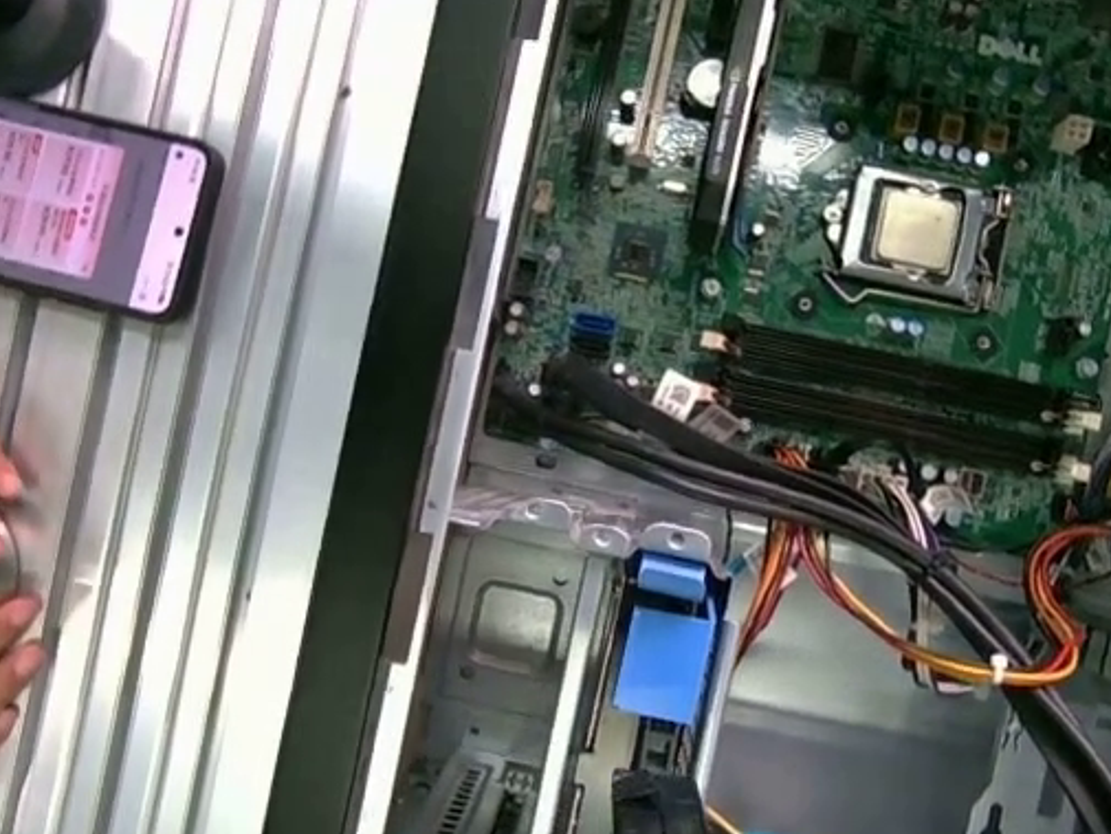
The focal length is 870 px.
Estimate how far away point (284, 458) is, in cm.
38.4
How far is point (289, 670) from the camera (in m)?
0.38
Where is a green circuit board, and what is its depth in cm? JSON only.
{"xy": [947, 75], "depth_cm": 35.7}
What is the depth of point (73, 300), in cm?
37.2
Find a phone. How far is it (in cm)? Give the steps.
Location: (34, 196)
Edge pixels: (23, 287), (65, 111)
Span in the image = sqrt((65 - 23)^2 + (287 - 111)^2) = 181 px
True span: about 7.8 cm
Distance = focal length * true span / span in the image = 870 * 7.8 / 181 = 37.5 cm
